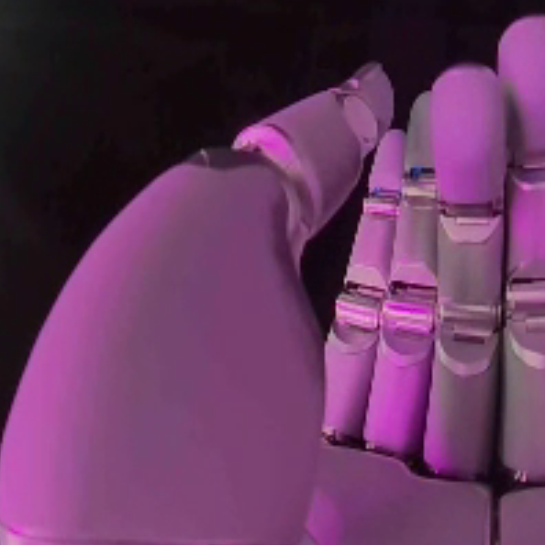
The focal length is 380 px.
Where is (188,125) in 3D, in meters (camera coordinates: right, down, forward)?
(-0.176, -0.242, 0.736)

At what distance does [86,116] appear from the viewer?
0.814m

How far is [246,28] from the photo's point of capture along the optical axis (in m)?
0.730

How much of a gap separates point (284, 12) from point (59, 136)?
23.81 inches

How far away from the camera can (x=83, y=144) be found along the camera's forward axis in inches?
31.68

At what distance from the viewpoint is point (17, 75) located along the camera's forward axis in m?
0.911

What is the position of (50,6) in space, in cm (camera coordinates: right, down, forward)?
(-69.8, -63.8, 91.7)

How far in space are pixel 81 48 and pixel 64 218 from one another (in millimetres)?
383

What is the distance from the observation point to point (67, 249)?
0.785 meters

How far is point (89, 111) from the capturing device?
0.814 meters

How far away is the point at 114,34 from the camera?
2.707ft

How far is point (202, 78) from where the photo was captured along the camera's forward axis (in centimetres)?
74.1

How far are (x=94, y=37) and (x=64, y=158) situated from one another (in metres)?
0.277

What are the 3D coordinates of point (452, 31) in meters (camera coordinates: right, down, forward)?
(0.356, -0.377, 0.618)

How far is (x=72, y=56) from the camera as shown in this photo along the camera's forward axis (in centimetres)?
85.6

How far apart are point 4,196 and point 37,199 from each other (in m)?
0.144
